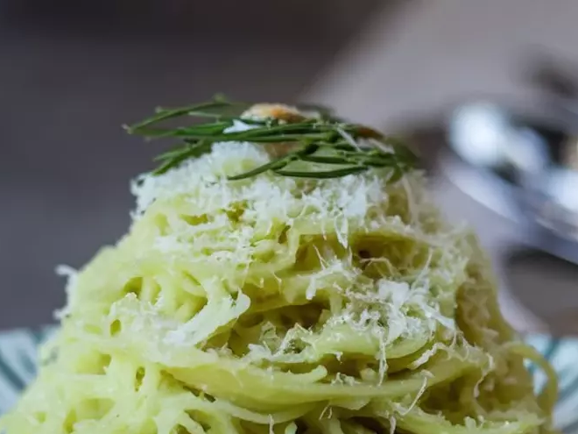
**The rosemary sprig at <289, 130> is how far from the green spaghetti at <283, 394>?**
Approx. 2.4in

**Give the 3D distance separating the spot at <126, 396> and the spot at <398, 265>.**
Approx. 2.6in

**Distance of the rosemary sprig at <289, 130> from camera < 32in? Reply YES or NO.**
YES

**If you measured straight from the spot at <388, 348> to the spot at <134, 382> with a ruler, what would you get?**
Approx. 2.0in

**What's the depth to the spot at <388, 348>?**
Approx. 13.6in

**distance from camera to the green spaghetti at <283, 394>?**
Approx. 13.3in

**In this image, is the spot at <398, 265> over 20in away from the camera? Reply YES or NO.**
NO

